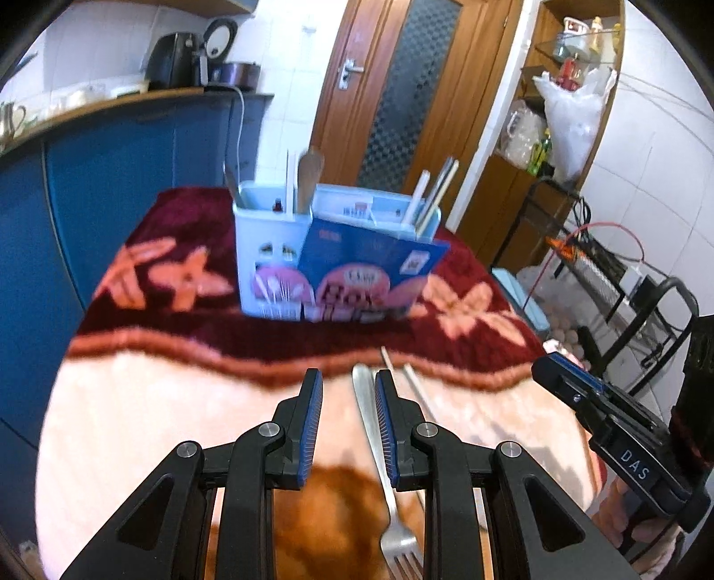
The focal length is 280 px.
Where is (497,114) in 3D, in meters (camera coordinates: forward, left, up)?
(1.052, -0.783, 1.018)

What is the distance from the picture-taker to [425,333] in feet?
0.946

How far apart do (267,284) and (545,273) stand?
678 mm

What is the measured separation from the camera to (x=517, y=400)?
245 millimetres

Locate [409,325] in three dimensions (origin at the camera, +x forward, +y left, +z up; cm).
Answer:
(29.1, -6.3, -2.2)

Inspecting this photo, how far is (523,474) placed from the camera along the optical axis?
0.172 ft

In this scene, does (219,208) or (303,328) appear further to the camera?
(219,208)

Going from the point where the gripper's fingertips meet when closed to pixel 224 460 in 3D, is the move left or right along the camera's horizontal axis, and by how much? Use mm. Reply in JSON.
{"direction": "left", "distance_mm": 37}

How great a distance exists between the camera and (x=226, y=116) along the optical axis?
83.7 centimetres

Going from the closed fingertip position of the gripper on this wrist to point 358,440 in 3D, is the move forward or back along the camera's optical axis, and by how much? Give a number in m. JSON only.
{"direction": "forward", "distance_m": 0.055}

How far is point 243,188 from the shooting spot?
0.696 ft

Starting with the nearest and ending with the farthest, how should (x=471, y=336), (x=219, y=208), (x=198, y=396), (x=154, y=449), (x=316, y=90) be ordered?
(x=154, y=449) → (x=198, y=396) → (x=471, y=336) → (x=219, y=208) → (x=316, y=90)

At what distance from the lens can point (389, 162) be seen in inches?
52.20

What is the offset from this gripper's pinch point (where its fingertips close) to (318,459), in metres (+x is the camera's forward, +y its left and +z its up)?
(0.037, 0.022, -0.072)

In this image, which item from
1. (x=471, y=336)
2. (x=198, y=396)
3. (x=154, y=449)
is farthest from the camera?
(x=471, y=336)

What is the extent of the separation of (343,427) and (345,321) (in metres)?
0.111

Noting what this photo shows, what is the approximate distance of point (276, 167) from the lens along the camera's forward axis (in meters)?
1.394

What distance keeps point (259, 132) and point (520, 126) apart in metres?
1.327

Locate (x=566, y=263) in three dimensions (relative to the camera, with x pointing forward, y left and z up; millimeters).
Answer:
(390, -398, 76)

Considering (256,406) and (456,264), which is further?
(456,264)

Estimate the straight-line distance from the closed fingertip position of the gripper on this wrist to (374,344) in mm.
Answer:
132

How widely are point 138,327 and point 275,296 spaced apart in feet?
0.457

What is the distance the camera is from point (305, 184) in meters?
0.167

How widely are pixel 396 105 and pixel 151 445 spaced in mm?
1520

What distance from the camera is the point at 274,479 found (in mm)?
64

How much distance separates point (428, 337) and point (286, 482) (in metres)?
0.243

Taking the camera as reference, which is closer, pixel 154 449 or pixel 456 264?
pixel 154 449
